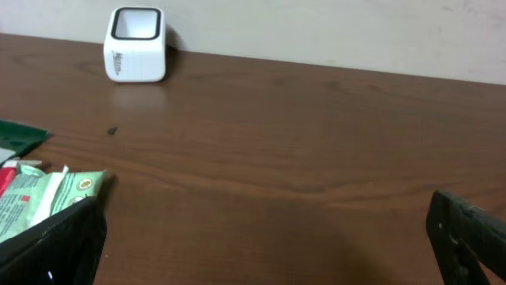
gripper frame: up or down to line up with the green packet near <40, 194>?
Move down.
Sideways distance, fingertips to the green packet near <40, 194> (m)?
0.186 m left or so.
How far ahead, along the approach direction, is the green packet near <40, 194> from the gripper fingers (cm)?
Around 13.9 cm to go.
